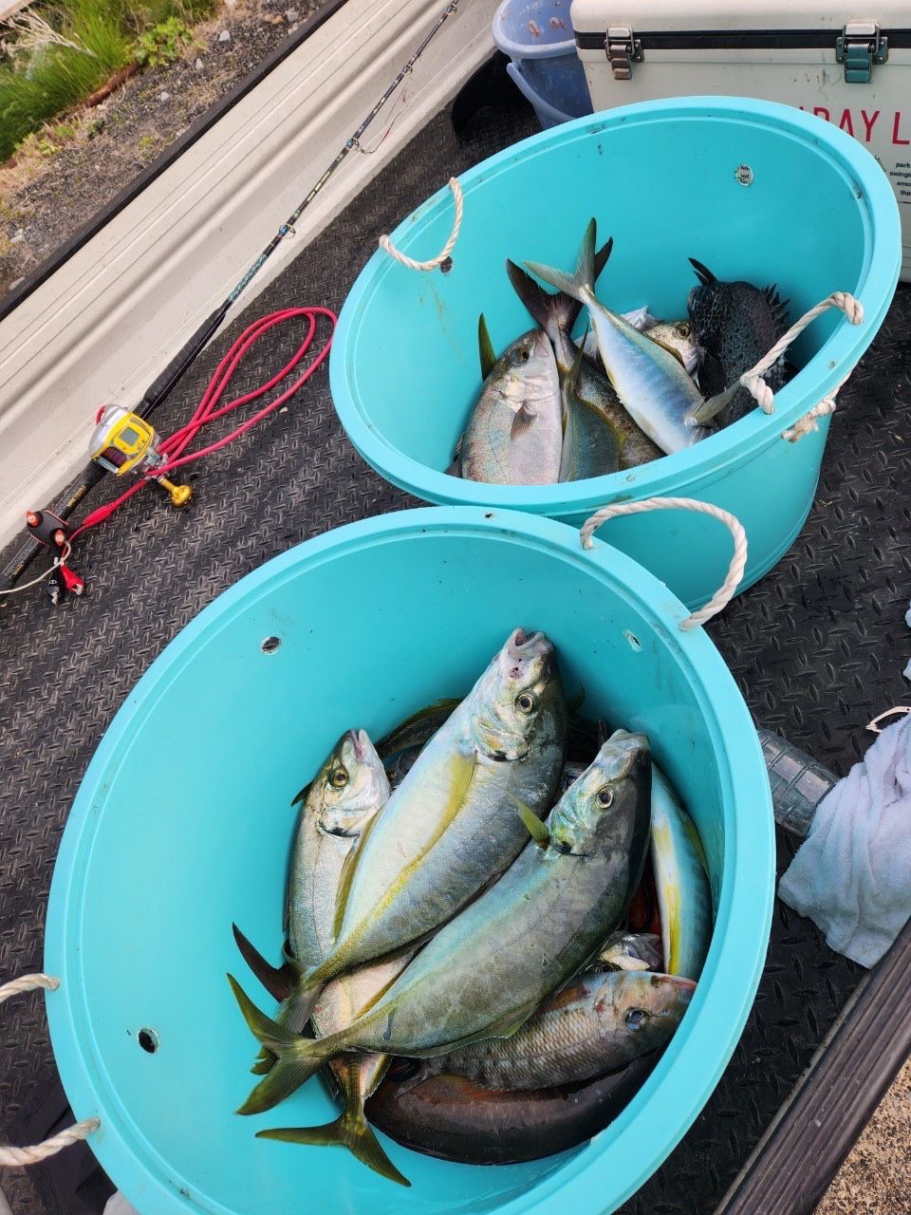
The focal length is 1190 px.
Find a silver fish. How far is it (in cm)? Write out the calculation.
Pixel: (315, 938)
Endpoints: (333, 1142), (341, 738)
Apparent size = sqrt((341 - 333)^2 + (1142 - 738)^2) = 404 px
True size: about 32.2 cm
Depth = focal length * true size / apparent size = 1190 * 32.2 / 404 = 94.8 cm
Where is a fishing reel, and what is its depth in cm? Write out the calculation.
Pixel: (131, 448)
Endpoints: (96, 416), (189, 501)
Apparent size = sqrt((189 - 96)^2 + (501 - 416)^2) = 126 px
True size: about 14.6 cm
Depth = focal length * true size / apparent size = 1190 * 14.6 / 126 = 137.9 cm
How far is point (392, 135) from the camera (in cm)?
173.9
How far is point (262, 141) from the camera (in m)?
1.54
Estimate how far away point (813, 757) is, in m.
1.07
